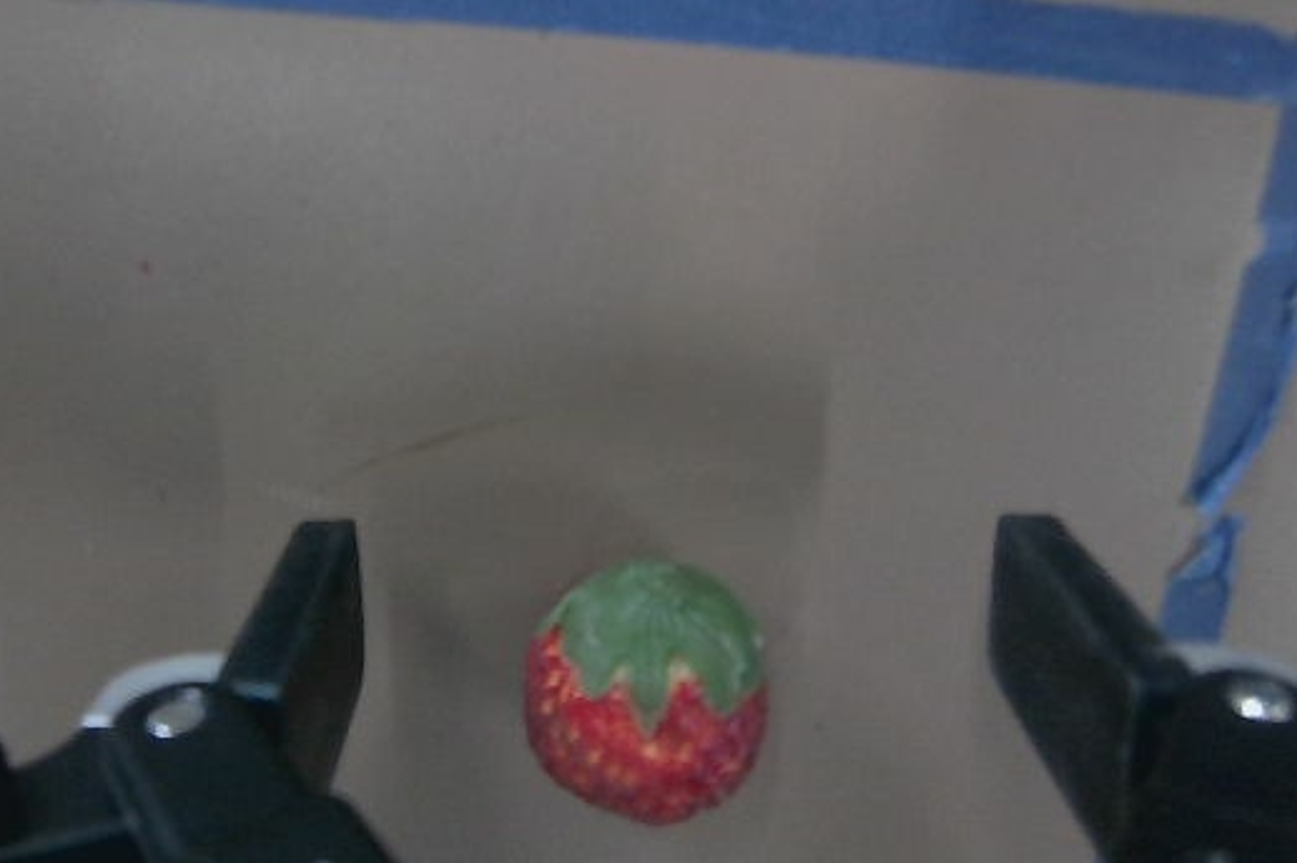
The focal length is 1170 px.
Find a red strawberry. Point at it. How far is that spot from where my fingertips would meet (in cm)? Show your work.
Where the fingertips would meet: pixel (674, 562), depth ≈ 15.9 cm
Red strawberry: pixel (645, 676), depth ≈ 14.5 cm
Ahead = object depth − fingertip depth = 14.5 − 15.9 = -1.4 cm
Right of the fingertips ≈ -0.4 cm
Down from the fingertips ≈ 1.1 cm
Straight-line distance = √(ahead² + right² + down²) = √((-1.4)² + (-0.4)² + 1.1²) = 1.8 cm
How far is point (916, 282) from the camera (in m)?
0.155
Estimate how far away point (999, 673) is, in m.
0.142
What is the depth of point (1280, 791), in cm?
9.0
